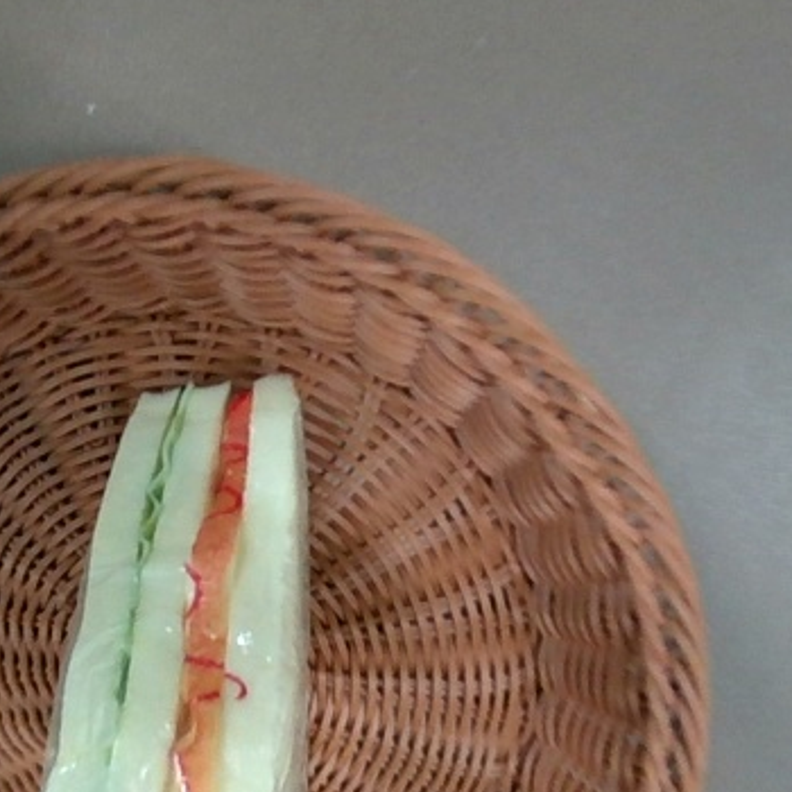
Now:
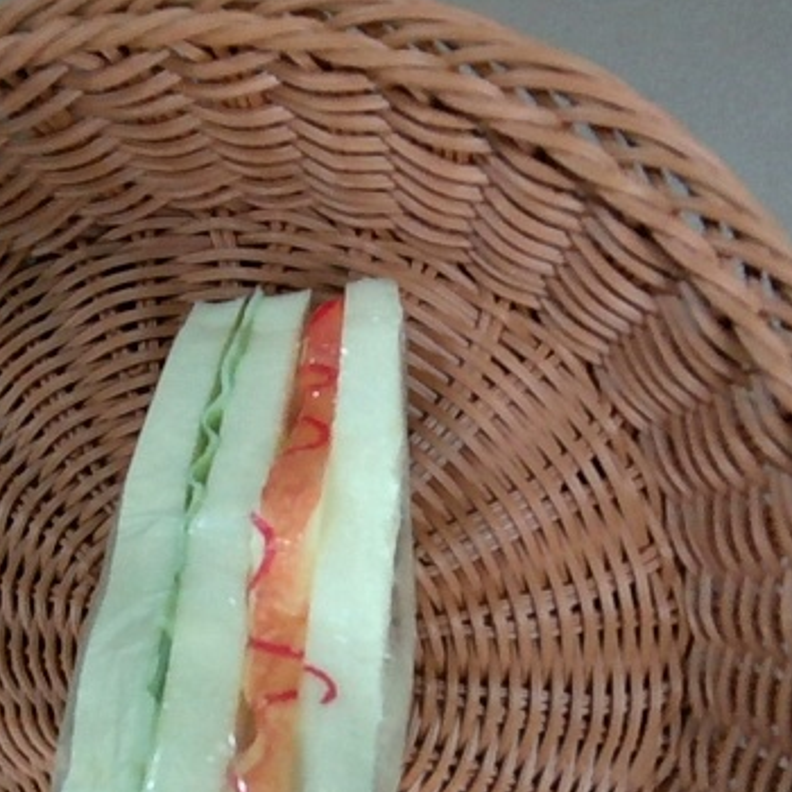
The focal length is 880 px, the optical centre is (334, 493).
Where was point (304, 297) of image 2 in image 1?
[224, 390]
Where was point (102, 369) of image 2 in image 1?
[70, 442]
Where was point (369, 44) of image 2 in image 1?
[261, 217]
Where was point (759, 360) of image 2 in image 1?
[548, 439]
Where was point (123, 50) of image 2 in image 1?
[78, 220]
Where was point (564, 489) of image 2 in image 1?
[434, 524]
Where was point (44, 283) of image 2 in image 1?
[20, 374]
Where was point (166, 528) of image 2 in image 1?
[123, 576]
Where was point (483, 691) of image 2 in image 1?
[379, 682]
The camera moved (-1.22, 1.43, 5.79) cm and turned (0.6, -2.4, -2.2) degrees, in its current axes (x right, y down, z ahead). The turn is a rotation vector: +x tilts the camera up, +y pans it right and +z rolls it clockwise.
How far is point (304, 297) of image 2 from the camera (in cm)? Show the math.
Match in image 1: (224, 390)
Lens distortion: small
With the camera's turn undone = (224, 390) rotated by (-0.6, 2.4, 2.2) degrees = (265, 396)
Parallax in y = 396 - 297 = 99 px
Pixels from centre = 396 - 493 = -97 px
Depth = (focal length * move down - pixels from centre * move ahead) / parallax = (880 * 1.43 - (-97) * 5.79) / 99 = (1258.4 - (-561.63)) / 99 = 1820.03 / 99 = 18.4 cm
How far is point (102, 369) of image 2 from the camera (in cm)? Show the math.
Match in image 1: (70, 442)
Lens distortion: small
With the camera's turn undone = (70, 442) rotated by (-0.6, 2.4, 2.2) degrees = (112, 443)
Parallax in y = 443 - 369 = 74 px
Pixels from centre = 443 - 493 = -50 px
Depth = (focal length * move down - pixels from centre * move ahead) / parallax = (880 * 1.43 - (-50) * 5.79) / 74 = (1258.4 - (-289.5)) / 74 = 1547.9 / 74 = 20.9 cm
